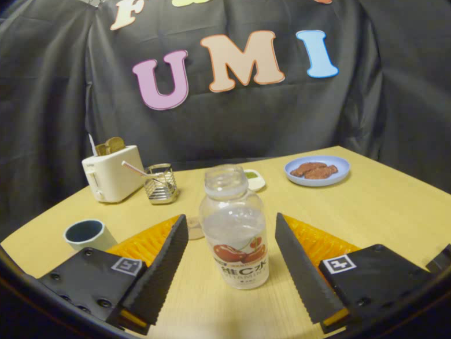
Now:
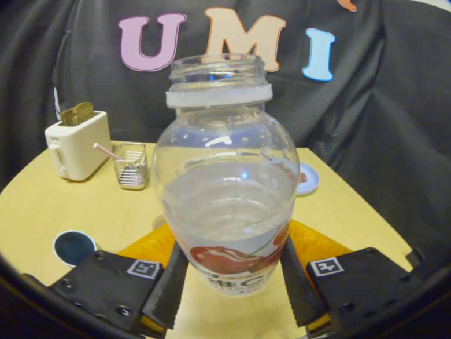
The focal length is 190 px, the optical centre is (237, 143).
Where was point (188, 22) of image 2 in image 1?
[190, 56]
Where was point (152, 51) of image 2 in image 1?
[168, 89]
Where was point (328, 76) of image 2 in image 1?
[334, 70]
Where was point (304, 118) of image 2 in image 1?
[325, 117]
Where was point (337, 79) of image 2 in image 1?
[343, 70]
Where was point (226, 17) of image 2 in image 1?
[220, 43]
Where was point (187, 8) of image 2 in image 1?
[185, 43]
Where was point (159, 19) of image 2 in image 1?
[165, 59]
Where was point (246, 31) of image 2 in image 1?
[242, 50]
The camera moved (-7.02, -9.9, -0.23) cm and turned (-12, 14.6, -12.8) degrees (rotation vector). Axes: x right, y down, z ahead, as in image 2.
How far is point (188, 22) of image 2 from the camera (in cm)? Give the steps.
Same point in image 1: (190, 56)
Lens distortion: too large to triangulate
Depth by eye ≈ 60.0 cm
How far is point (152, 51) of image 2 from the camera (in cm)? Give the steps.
Same point in image 1: (168, 89)
Lens distortion: too large to triangulate
Depth by eye ≈ 64.2 cm
